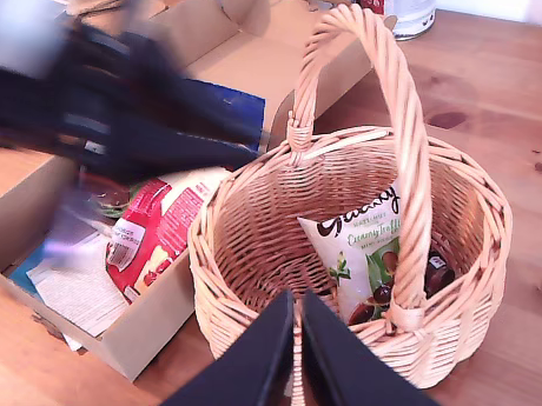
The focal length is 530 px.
Operator: distance camera the point at (362,223)
Measure in centimetres.
Robot: I'd estimate 39.0 cm.
Operator: Checking: how far is the point at (78,373) from my camera right now in centimetres?
Robot: Close to 43.8 cm.
Operator: Between the point at (40,320) and the point at (283,33), what's closest to the camera?
Robot: Looks like the point at (40,320).
